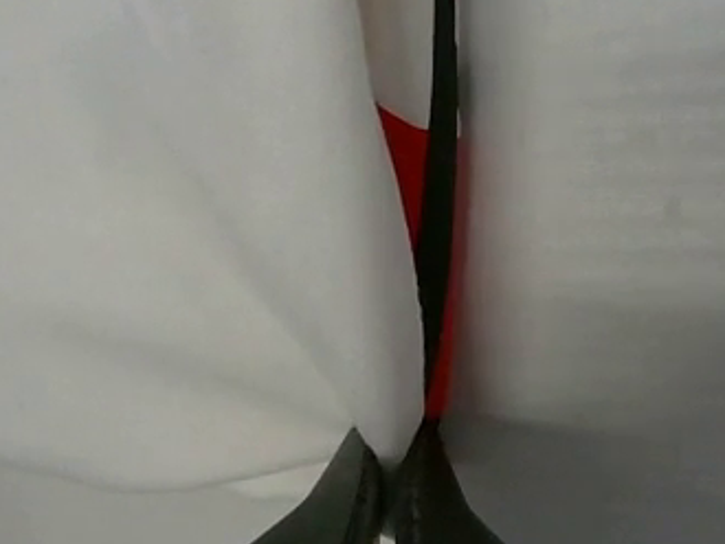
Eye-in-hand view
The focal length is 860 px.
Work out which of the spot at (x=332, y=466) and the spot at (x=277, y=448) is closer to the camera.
the spot at (x=332, y=466)

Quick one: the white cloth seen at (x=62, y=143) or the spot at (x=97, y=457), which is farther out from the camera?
the spot at (x=97, y=457)

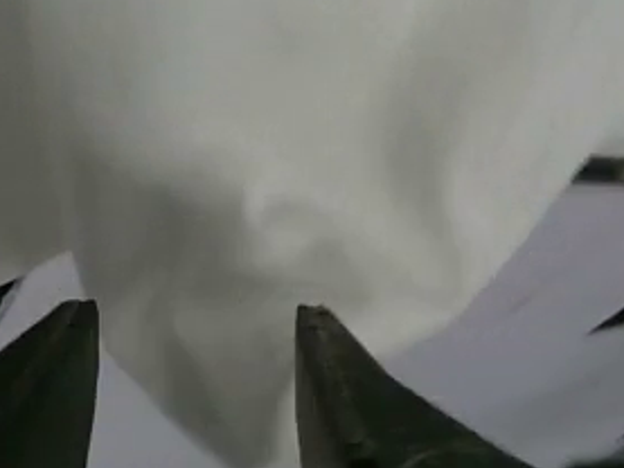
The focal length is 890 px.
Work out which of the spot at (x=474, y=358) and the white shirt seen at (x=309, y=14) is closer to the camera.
the white shirt seen at (x=309, y=14)

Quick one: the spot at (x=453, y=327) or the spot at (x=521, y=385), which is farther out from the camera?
the spot at (x=521, y=385)

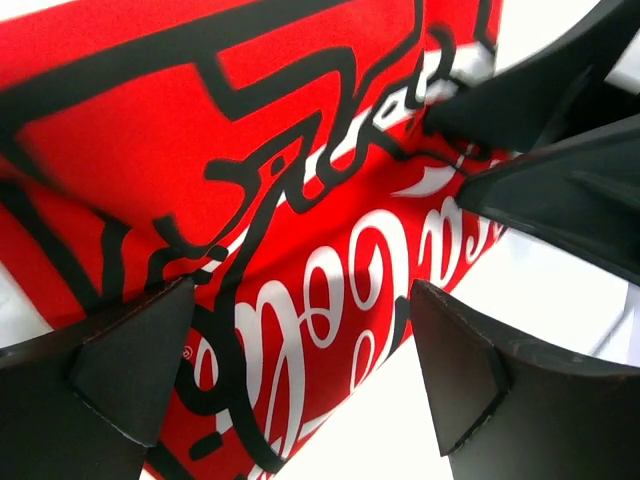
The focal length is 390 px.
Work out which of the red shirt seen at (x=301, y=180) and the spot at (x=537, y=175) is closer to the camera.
the spot at (x=537, y=175)

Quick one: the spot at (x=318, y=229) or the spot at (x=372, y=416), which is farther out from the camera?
the spot at (x=372, y=416)

